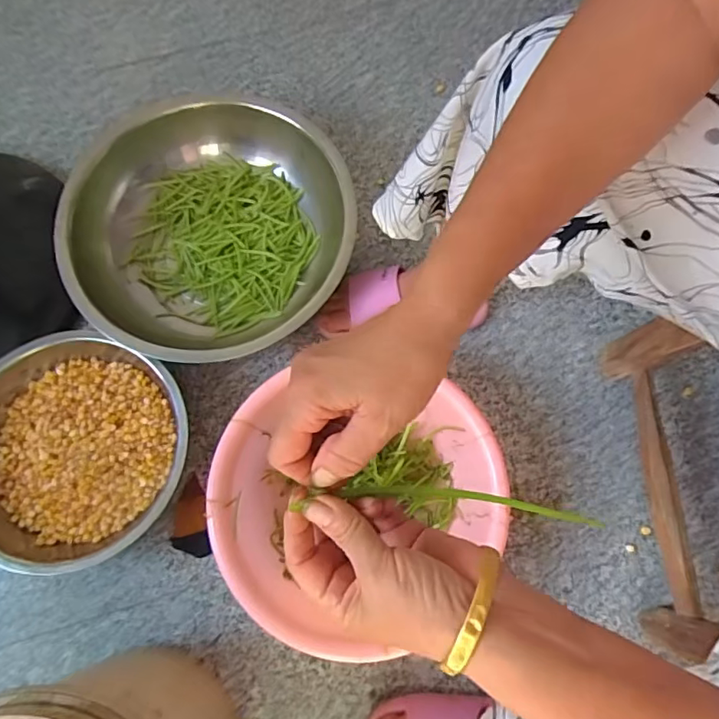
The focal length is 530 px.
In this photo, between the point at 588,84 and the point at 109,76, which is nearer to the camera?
the point at 588,84

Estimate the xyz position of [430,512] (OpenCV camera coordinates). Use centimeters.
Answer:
(8.8, 18.9, 66.1)

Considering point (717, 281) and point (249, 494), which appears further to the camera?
point (249, 494)

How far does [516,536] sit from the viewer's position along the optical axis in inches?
26.36

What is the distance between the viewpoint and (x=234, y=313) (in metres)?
0.741

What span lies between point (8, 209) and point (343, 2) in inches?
27.91

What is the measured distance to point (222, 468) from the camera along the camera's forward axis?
23.22 inches

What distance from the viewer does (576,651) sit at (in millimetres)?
242

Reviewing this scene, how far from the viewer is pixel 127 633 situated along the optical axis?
2.097 ft

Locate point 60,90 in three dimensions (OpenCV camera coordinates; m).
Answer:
(-0.468, -0.421, 0.837)

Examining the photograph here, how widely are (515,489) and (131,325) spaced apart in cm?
52.6

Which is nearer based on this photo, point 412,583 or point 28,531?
point 412,583

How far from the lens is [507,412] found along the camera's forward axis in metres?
0.708

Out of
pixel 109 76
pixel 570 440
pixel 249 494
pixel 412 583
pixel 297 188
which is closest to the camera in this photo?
pixel 412 583

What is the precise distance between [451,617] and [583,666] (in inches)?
2.37

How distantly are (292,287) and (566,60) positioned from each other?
52.1 centimetres

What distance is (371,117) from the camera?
2.733 ft

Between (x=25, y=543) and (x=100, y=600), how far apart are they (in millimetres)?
112

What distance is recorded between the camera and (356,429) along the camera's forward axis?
257mm

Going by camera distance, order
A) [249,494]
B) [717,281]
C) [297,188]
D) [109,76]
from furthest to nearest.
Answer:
[109,76] > [297,188] > [249,494] > [717,281]

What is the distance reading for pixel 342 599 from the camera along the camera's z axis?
0.276m

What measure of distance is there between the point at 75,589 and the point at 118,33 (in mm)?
843

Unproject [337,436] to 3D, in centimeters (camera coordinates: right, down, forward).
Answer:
(-1.1, 3.8, 26.4)
